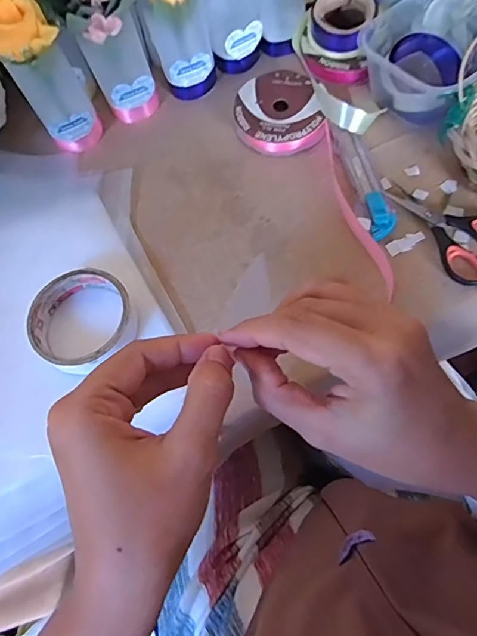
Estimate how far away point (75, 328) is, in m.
0.381
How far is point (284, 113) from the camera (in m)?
0.463
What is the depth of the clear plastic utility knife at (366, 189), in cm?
44.2
